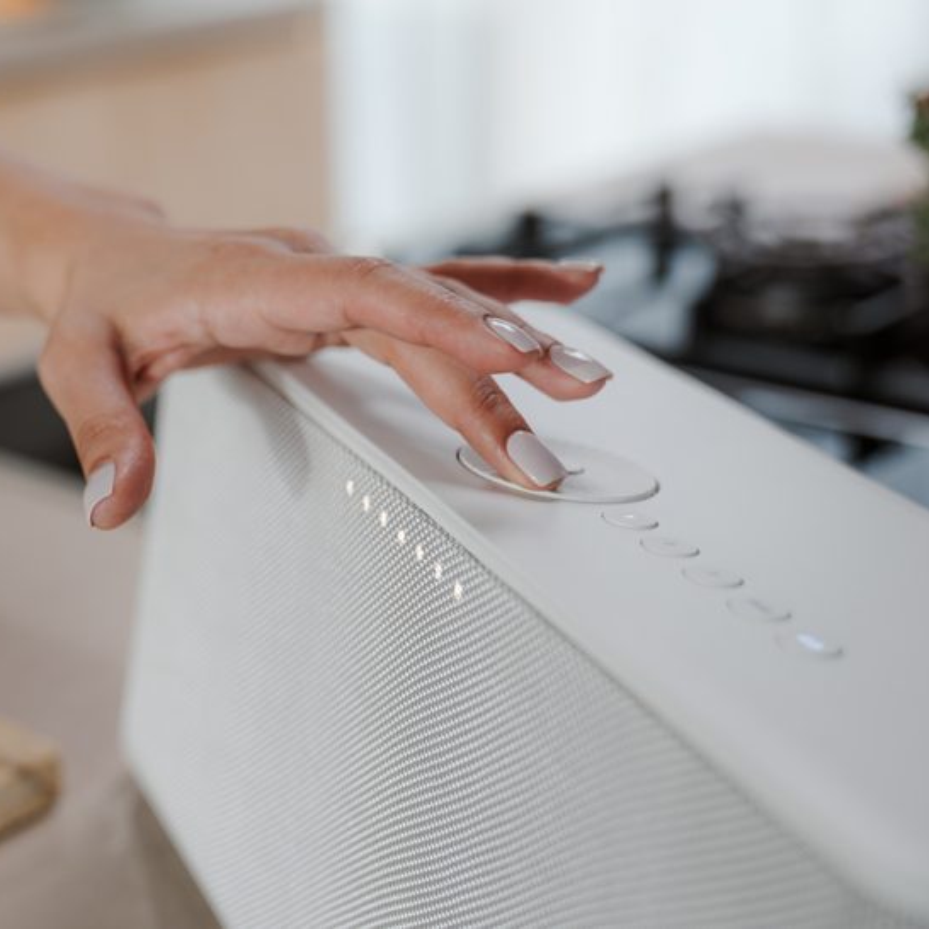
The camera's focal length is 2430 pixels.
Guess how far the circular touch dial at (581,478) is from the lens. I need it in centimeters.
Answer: around 57.3 centimeters
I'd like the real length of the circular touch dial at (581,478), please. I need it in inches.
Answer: around 1.8 inches
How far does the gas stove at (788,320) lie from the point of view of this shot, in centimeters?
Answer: around 101.2 centimeters
